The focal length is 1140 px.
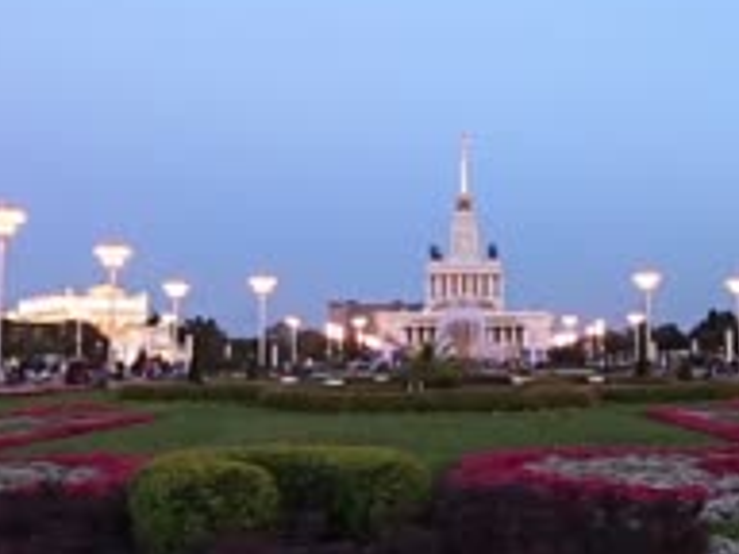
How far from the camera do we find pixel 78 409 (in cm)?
2831

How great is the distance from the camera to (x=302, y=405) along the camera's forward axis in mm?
26337

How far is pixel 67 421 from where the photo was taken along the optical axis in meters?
23.4

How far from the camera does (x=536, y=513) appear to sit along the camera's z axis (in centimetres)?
725

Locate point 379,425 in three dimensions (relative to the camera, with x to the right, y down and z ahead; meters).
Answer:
(0.25, 2.93, 22.38)

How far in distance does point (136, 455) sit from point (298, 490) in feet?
29.8

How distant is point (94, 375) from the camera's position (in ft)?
179

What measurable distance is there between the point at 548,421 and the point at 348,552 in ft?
55.4

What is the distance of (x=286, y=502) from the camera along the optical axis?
7.82 m

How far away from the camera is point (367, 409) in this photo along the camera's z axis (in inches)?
1018

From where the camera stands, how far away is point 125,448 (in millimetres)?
18111

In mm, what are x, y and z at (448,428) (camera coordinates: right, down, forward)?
(1504, 2827, 20931)

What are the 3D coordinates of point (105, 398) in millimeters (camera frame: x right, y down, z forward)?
(-8047, 3805, 36077)

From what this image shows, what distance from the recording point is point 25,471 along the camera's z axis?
49.7 feet
